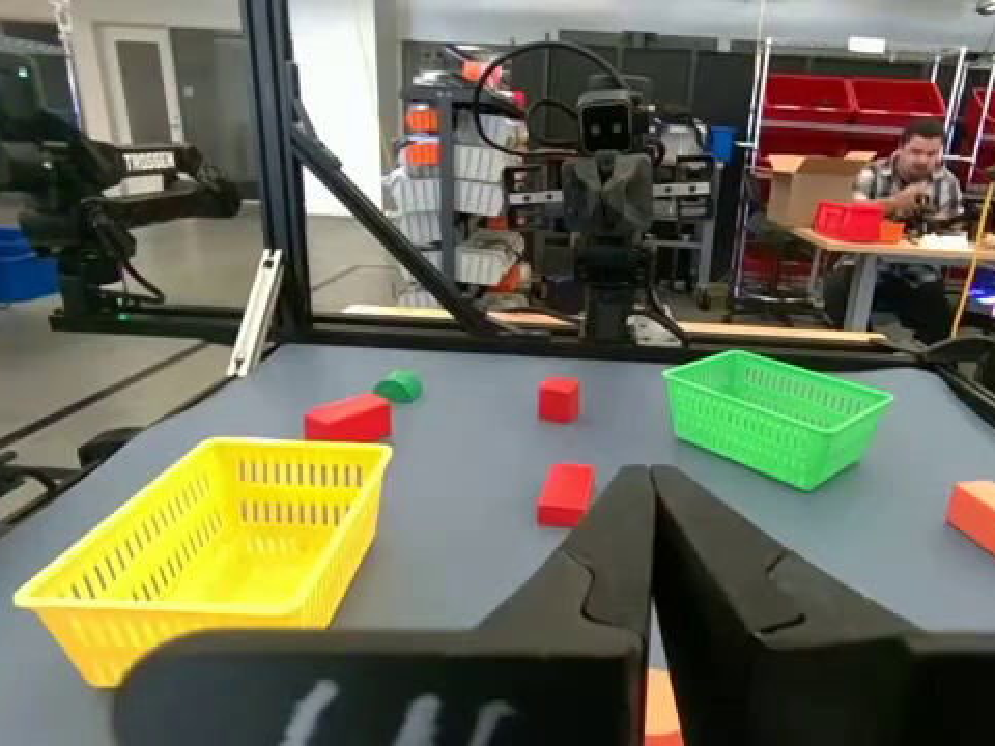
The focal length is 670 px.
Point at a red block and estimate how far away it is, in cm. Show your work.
Position in the image: (355, 421)
Edge pixels: (305, 417), (390, 417)
Span in the image = 390 - 305 = 85 px
Real span: about 6.3 cm
Depth = focal length * real span / span in the image = 670 * 6.3 / 85 = 49.7 cm
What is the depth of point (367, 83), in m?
4.443
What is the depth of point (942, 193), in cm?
268.0
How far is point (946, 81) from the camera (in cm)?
391.0
